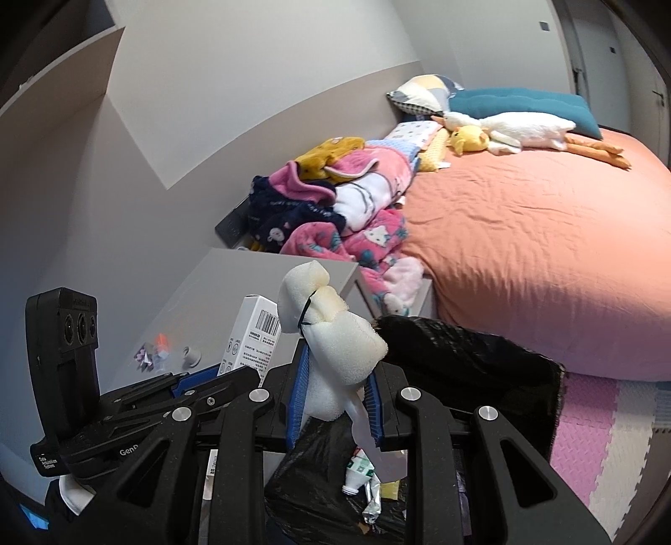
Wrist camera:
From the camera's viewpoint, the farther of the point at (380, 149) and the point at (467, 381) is the point at (380, 149).
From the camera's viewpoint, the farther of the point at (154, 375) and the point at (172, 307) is the point at (172, 307).
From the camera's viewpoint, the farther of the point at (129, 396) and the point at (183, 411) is the point at (129, 396).
